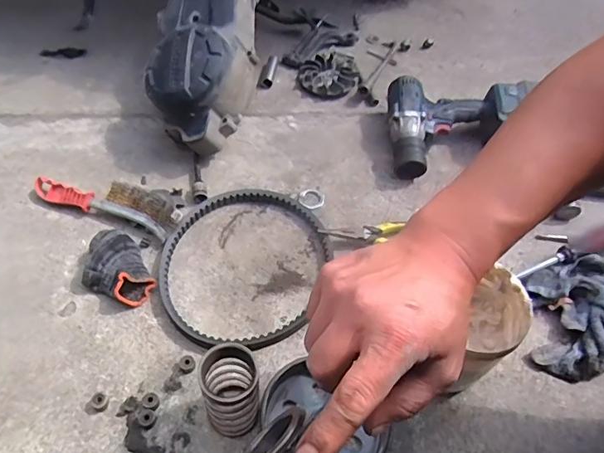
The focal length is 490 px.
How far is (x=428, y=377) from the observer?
302 mm

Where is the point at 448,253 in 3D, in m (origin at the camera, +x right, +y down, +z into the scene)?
(0.092, 0.017, 0.313)

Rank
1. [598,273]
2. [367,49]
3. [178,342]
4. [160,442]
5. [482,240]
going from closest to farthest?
[482,240], [160,442], [178,342], [598,273], [367,49]

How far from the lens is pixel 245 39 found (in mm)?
747

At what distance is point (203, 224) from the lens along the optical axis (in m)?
0.70

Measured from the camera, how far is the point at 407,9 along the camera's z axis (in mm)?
1072

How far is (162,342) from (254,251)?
172 millimetres

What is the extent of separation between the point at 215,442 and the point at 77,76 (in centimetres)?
68.4

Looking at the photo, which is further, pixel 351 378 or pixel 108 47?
pixel 108 47

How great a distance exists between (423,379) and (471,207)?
11.3 centimetres

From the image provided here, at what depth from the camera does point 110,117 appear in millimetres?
809

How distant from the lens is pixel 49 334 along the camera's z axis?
57.3 cm

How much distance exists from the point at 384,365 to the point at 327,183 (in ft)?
1.66

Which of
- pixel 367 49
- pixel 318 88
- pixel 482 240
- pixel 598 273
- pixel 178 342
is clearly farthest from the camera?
pixel 367 49

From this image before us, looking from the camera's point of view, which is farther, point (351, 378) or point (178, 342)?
point (178, 342)

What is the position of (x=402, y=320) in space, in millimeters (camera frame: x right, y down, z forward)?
(56, 53, 278)

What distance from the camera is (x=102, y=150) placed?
2.495 ft

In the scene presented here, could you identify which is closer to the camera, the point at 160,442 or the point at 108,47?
the point at 160,442

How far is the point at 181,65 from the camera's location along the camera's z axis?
68.1cm

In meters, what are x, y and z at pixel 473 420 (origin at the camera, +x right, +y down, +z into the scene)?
(0.188, 0.214, 0.549)

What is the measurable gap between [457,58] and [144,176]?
2.065 feet

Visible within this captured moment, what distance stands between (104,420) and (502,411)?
1.450 feet

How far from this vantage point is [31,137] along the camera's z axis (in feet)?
2.50
